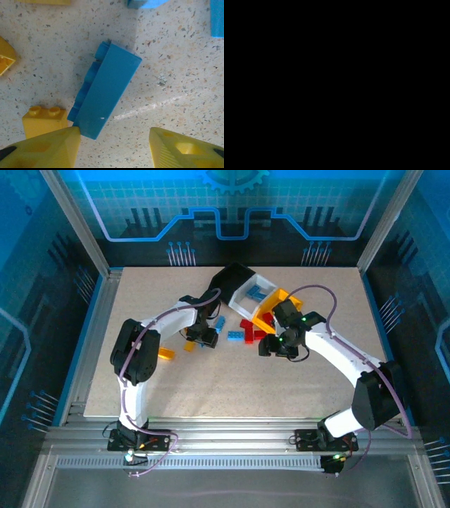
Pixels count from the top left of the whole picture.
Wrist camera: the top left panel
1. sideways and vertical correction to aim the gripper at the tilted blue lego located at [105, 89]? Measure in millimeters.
left by 5 millimetres; up by 31 millimetres
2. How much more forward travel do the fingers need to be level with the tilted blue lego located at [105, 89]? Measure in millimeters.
about 8 millimetres
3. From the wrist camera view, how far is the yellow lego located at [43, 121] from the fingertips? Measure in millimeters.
about 57 millimetres
